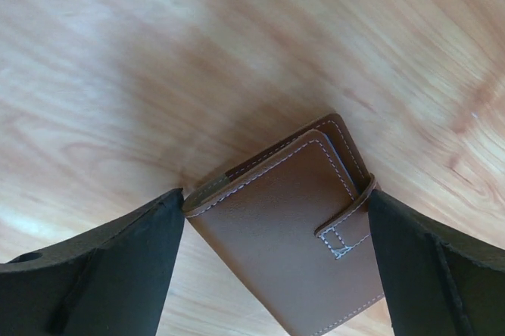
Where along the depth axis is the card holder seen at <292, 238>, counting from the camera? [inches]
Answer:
approximately 5.5 inches
